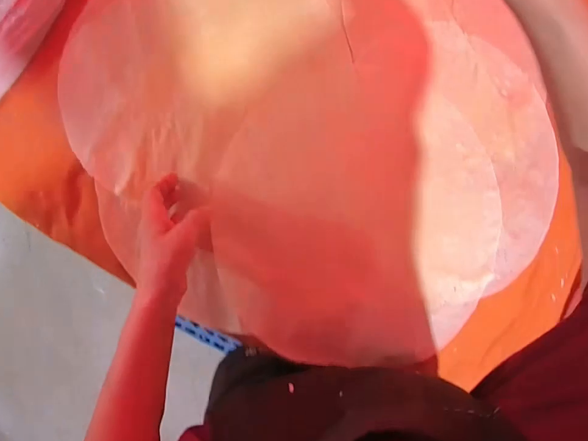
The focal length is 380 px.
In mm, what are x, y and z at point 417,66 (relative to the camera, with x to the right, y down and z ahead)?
(171, -195, 449)

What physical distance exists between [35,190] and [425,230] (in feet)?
1.604

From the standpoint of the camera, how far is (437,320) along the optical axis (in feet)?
1.468

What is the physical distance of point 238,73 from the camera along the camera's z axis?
1.381 feet

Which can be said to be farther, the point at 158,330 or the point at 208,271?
the point at 208,271

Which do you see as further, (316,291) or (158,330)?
(316,291)

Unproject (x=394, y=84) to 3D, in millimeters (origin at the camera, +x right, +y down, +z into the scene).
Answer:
(133, -166, 445)

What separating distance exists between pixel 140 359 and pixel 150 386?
36 mm

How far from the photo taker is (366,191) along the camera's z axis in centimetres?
43.5

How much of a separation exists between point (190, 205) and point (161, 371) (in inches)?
7.24

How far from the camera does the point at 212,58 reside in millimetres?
417

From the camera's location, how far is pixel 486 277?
460mm

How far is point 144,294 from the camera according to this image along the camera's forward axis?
29.3 cm

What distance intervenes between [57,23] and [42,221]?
27.8 cm

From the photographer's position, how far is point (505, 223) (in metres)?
0.463

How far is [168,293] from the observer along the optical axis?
0.304 metres

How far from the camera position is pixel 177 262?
0.305 m

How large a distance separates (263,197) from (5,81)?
0.380 meters

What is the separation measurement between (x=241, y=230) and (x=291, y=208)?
61mm

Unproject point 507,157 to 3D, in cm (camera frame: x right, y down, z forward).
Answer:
(30.7, -7.5, 46.6)
